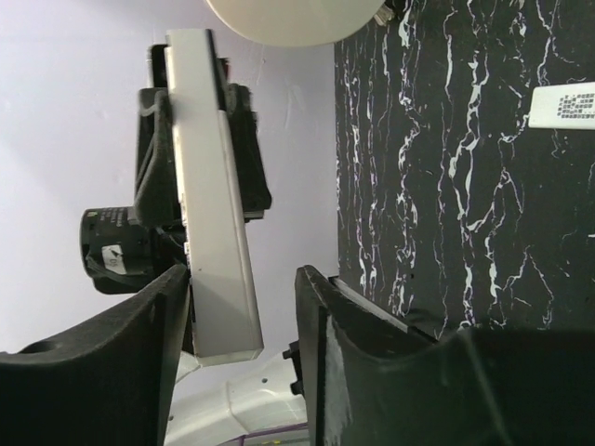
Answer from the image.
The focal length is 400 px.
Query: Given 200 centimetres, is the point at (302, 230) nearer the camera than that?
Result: yep
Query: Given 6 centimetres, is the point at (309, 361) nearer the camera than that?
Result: nope
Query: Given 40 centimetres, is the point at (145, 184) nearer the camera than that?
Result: yep
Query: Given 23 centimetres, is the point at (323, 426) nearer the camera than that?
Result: yep
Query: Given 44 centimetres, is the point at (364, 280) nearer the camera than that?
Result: nope
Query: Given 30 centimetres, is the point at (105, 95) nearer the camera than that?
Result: nope
